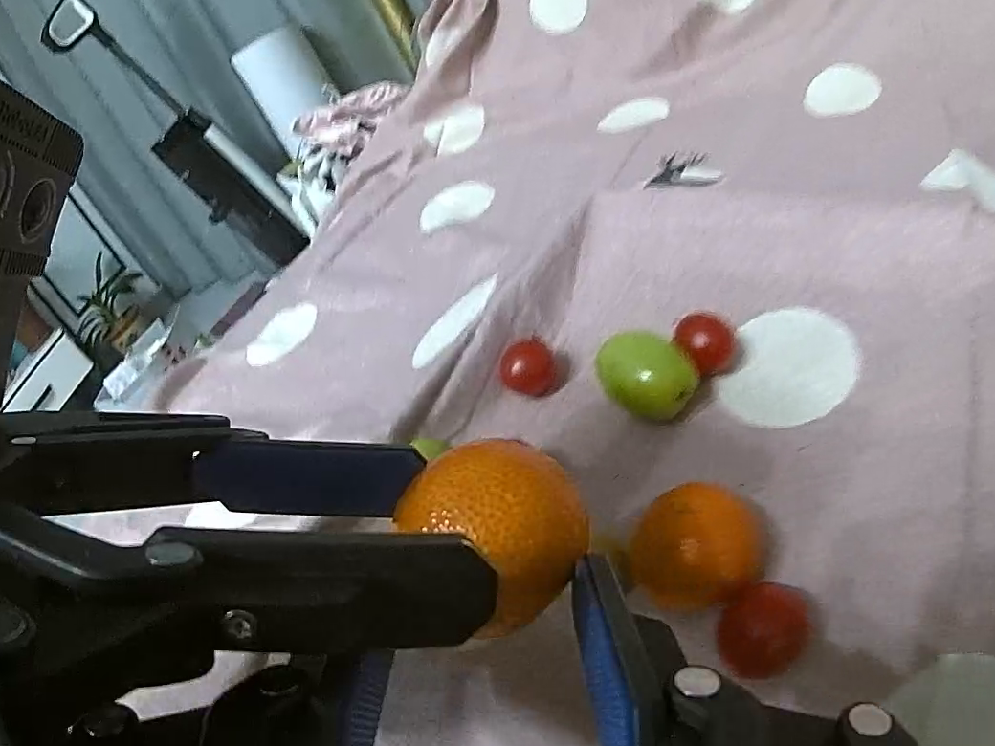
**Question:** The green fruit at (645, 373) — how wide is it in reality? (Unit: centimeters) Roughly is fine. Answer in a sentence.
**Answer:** The green fruit at (645, 373) is approximately 4 centimeters in width.

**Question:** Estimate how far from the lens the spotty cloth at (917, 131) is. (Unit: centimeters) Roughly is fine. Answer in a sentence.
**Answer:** The depth of the spotty cloth at (917, 131) is 30 centimeters.

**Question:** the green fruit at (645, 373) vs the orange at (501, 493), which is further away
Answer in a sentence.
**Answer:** Of the pair the green fruit at (645, 373) and the orange at (501, 493), the one farther out is the green fruit.

